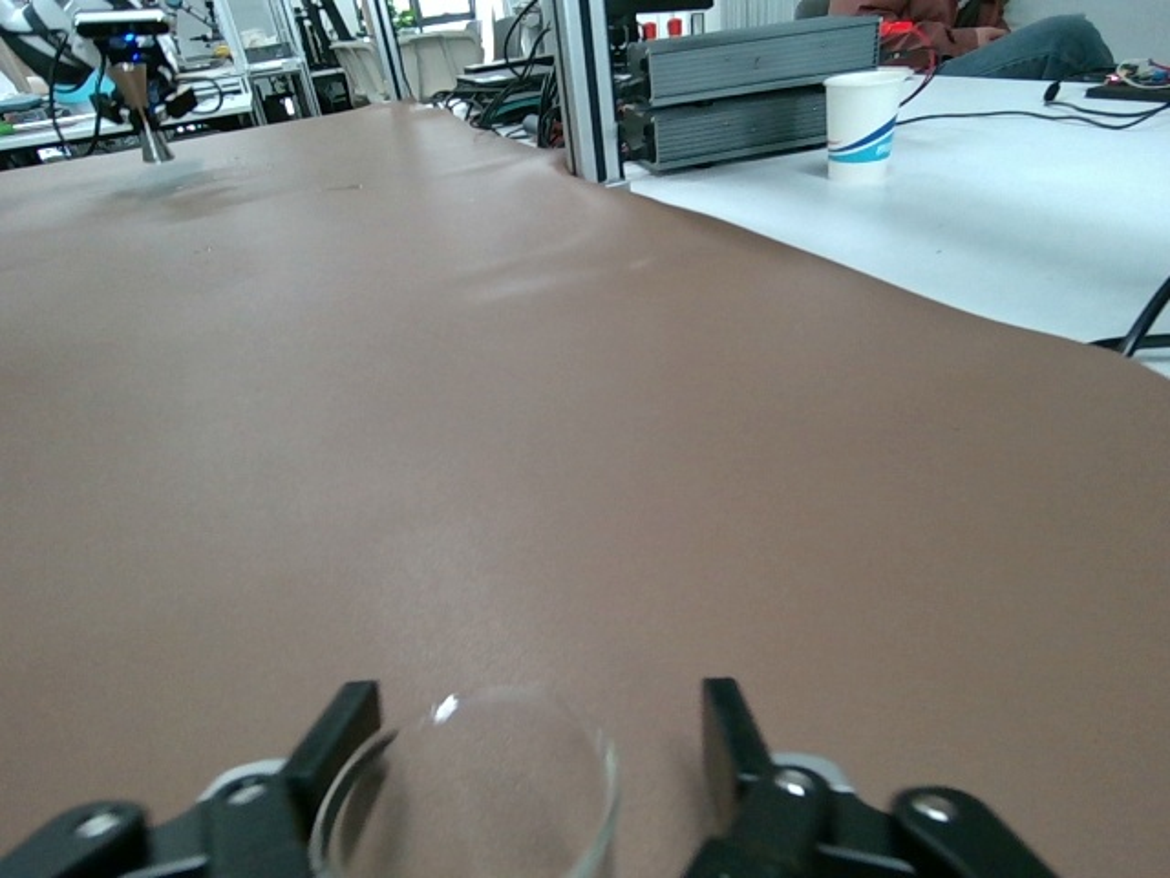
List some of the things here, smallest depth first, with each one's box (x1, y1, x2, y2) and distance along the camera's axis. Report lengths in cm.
white paper cup: [824, 70, 907, 183]; 61.2 cm
gray metal box: [627, 16, 879, 108]; 72.2 cm
gray metal box: [622, 86, 826, 172]; 74.6 cm

